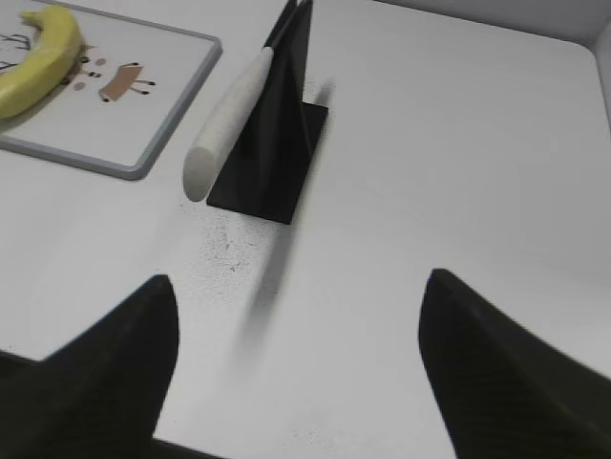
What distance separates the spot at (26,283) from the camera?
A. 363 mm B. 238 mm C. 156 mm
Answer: A. 363 mm
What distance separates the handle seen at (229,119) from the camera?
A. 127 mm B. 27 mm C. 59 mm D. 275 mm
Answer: D. 275 mm
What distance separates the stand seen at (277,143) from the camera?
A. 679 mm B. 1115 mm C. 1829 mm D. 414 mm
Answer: D. 414 mm
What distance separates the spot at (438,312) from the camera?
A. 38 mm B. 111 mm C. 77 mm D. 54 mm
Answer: B. 111 mm
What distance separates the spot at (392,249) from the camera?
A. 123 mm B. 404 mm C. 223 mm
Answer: B. 404 mm
